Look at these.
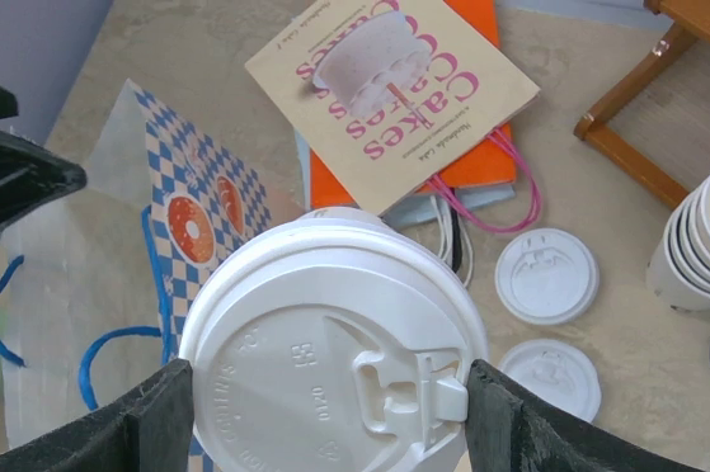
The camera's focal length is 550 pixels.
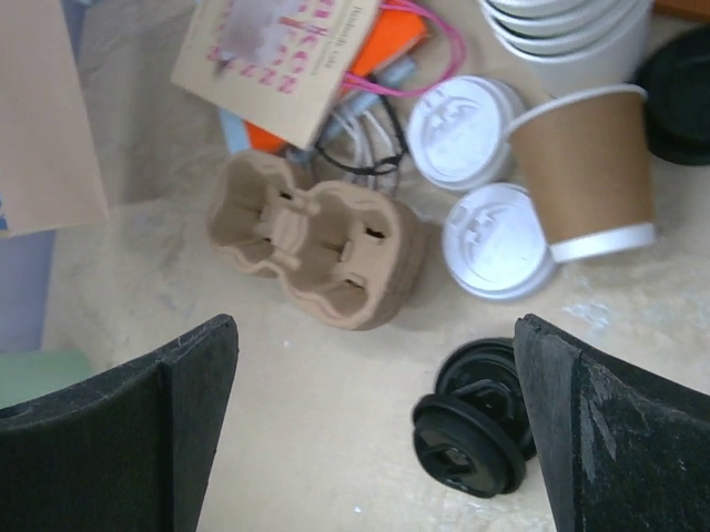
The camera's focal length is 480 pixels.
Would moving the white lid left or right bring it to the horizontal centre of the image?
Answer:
left
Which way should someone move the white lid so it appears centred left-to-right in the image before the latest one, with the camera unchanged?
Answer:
left
